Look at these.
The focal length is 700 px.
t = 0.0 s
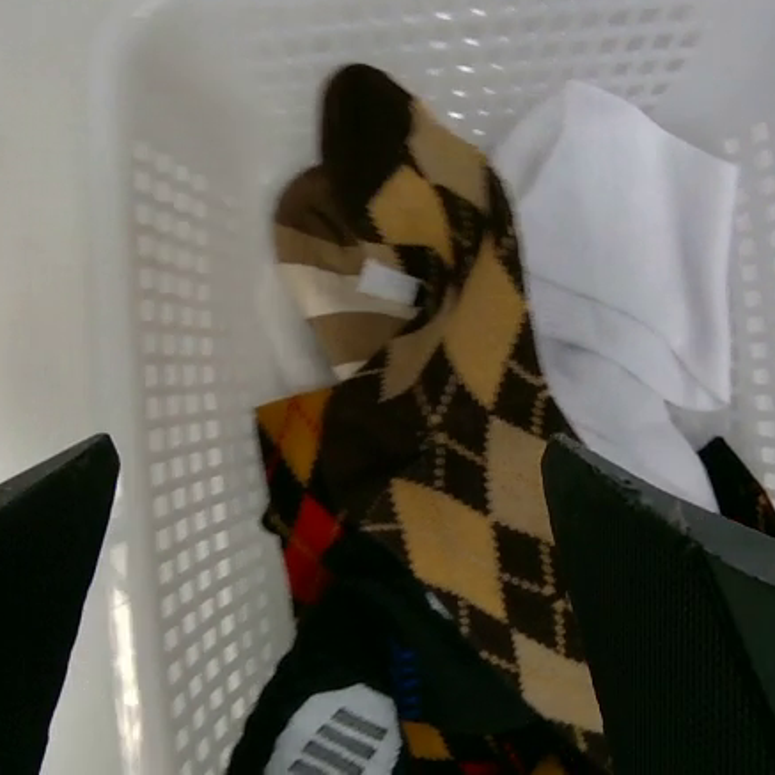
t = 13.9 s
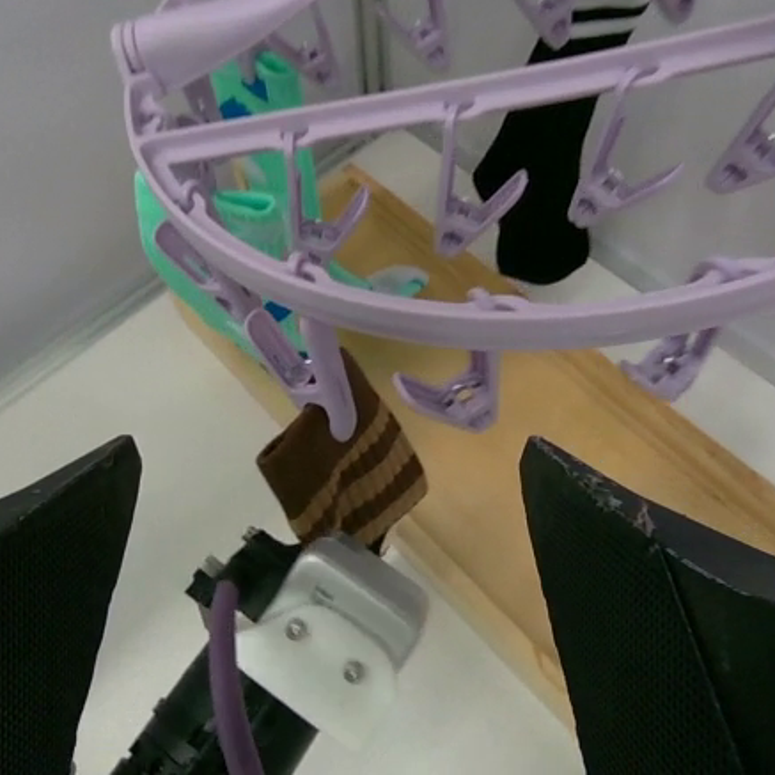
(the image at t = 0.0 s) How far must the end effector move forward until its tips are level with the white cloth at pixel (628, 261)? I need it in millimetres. 138 mm
